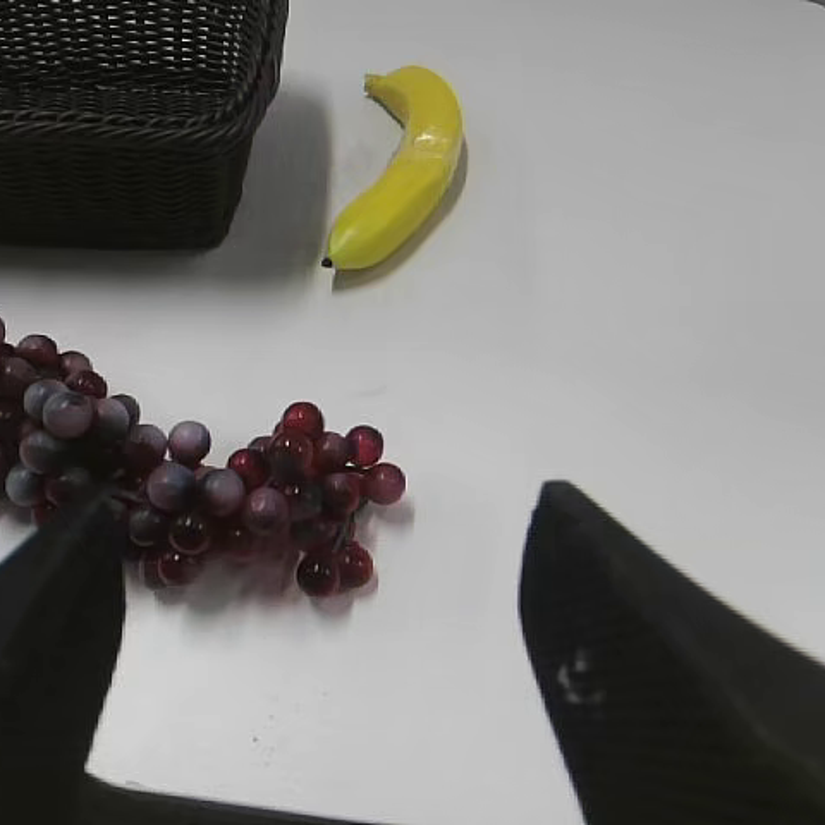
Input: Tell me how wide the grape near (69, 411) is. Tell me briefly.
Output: Maybe 0.8 inches.
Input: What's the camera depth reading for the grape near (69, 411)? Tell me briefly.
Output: That's 12.8 inches.
